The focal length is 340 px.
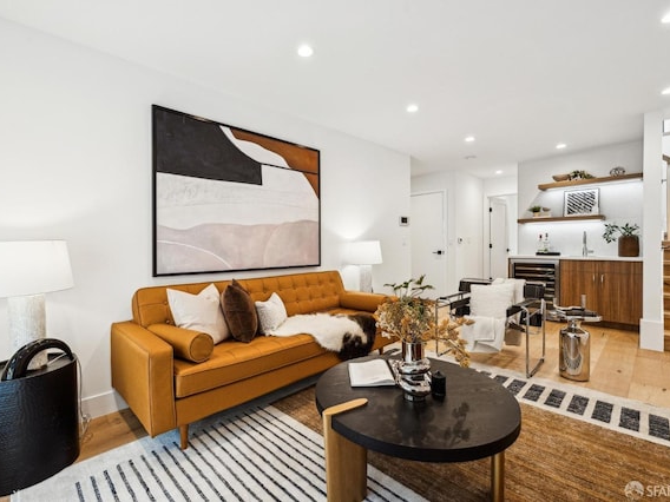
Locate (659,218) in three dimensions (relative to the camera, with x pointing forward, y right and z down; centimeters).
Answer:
(367, 341, -34)

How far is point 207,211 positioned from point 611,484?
9.97ft

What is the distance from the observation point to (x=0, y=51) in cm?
198

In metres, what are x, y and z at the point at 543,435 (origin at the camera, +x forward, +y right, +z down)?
(2.05, 1.23, 1.09)

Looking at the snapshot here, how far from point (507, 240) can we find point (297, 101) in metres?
6.18

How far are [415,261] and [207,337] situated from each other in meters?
5.33

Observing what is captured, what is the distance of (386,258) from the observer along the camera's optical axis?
4884 millimetres

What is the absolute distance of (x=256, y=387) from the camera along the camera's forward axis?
2235mm

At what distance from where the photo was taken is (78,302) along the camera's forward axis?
2.25 meters

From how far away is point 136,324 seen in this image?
236 centimetres

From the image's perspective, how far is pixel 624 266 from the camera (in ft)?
14.5

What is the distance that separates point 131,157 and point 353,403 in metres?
2.30

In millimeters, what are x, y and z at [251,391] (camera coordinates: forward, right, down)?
(2209, -546, 918)

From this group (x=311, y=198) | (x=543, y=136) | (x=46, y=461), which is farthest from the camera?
(x=543, y=136)

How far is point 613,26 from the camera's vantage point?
219 cm

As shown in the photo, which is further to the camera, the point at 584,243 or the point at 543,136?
the point at 584,243

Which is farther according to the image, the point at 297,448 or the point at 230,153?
the point at 230,153

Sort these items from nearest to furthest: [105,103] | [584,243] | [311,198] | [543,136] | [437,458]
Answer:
1. [437,458]
2. [105,103]
3. [311,198]
4. [543,136]
5. [584,243]

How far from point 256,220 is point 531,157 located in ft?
15.3

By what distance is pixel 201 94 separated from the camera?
287 cm

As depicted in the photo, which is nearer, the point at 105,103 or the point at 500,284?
the point at 105,103

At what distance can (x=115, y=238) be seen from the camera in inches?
95.0

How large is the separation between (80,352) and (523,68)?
384cm
